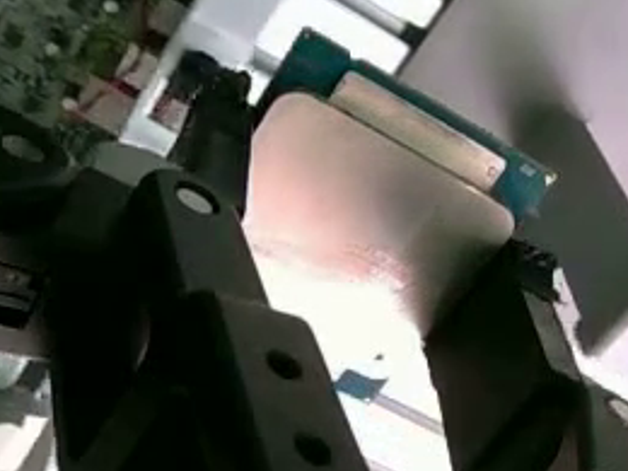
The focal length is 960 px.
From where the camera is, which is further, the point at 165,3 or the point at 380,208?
the point at 165,3

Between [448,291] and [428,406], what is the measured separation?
0.336 meters

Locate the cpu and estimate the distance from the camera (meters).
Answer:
[370,216], 0.144 meters

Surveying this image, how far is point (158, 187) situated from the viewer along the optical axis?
0.358 ft

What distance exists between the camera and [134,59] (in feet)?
1.108

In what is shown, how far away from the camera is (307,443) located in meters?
0.080

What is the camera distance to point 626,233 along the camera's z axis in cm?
30.8

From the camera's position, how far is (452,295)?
151 millimetres

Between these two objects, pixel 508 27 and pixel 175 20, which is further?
pixel 508 27

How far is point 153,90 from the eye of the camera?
0.699ft

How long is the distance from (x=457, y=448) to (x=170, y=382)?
62 mm

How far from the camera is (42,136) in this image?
11.1cm

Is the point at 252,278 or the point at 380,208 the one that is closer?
the point at 252,278

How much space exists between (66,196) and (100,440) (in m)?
0.029

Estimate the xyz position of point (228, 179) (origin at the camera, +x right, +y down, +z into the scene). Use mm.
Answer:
(-11, -7, 125)

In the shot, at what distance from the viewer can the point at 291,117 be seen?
13.8 centimetres

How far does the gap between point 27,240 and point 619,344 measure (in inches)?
8.34

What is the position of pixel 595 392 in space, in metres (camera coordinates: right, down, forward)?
(0.036, 0.020, 0.122)
